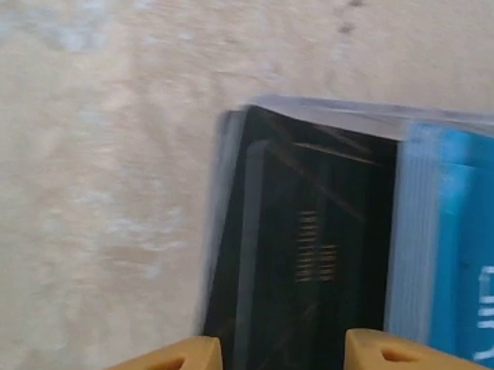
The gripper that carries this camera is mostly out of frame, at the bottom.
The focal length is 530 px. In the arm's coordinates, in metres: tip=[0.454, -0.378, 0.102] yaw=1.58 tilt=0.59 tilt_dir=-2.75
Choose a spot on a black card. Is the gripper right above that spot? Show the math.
Black card: pixel (300, 245)
Going straight down, the gripper lands at: (283, 348)
Offset right in the image: about 0.002 m
Offset up in the image: about 0.019 m
Image right, in the arm's axes = (cos(yaw), sin(yaw)) = (cos(1.58), sin(1.58)) = (-0.009, 1.000)
Image up, in the arm's axes = (-sin(yaw), cos(yaw)) = (-1.000, -0.009)
Move = offset right * image right + offset up * image up = 0.002 * (-0.009, 1.000) + 0.019 * (-1.000, -0.009) = (-0.019, 0.002) m
Goal = tip + move = (0.454, -0.378) + (-0.019, 0.002) = (0.435, -0.376) m
Length of the move = sqrt((-0.019)^2 + 0.002^2) = 0.019 m
Lined up (within 0.02 m)? 0.019 < 0.02, so yes
